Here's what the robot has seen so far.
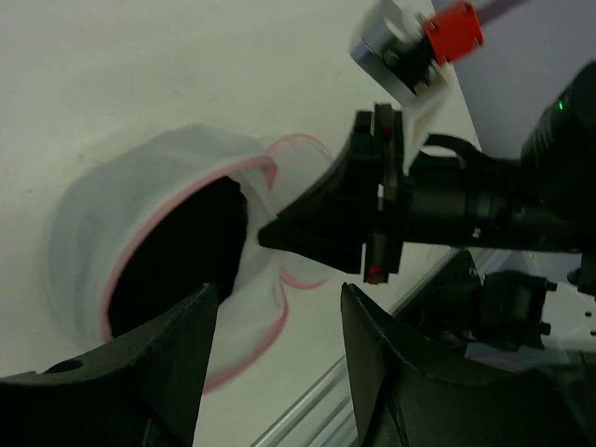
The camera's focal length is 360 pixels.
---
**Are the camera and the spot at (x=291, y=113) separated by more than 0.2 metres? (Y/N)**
Y

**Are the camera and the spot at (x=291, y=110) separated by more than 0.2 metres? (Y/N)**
Y

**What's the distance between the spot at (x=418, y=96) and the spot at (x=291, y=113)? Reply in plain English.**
I get 0.252 metres.

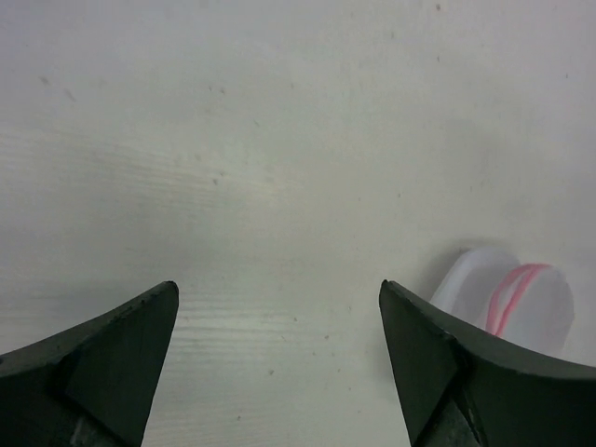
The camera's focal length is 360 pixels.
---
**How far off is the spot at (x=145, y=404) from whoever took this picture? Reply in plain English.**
Maybe 0.114 metres.

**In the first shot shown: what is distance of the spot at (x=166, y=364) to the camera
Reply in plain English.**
0.085 metres, roughly.

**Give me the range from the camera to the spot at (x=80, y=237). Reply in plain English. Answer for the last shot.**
I'd estimate 0.195 metres.

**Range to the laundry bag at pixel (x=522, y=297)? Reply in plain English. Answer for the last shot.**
It's 0.291 metres away.

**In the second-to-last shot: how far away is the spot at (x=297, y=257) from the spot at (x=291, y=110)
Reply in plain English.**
About 0.162 metres apart.

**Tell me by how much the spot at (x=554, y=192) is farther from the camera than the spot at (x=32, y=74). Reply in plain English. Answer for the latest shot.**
0.268 metres.

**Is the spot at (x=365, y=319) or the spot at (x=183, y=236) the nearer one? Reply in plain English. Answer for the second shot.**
That would be the spot at (x=183, y=236).

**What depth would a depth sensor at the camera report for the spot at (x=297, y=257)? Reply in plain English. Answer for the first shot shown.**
About 0.379 metres from the camera.

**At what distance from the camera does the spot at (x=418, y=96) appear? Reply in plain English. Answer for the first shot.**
About 0.167 metres from the camera.

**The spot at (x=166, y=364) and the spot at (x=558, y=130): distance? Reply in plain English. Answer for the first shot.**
Straight line: 0.168 metres.

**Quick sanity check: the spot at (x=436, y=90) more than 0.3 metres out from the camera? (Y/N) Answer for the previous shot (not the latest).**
N

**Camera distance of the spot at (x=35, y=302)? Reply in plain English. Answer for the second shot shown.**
0.185 metres or so.

